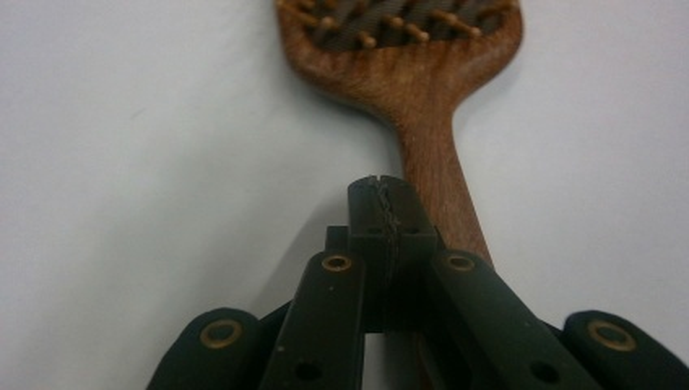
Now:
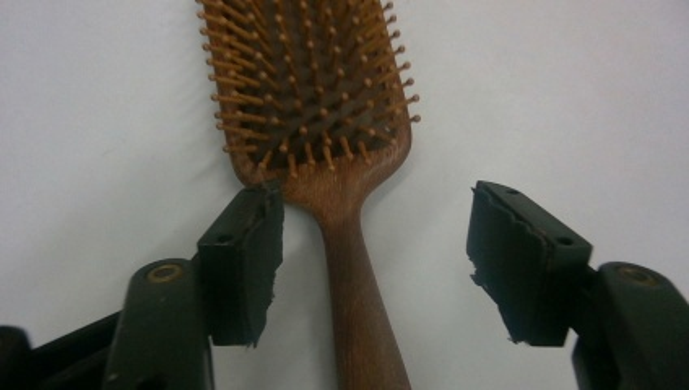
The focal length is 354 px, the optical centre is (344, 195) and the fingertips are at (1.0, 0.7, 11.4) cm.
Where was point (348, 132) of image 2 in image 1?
[442, 6]
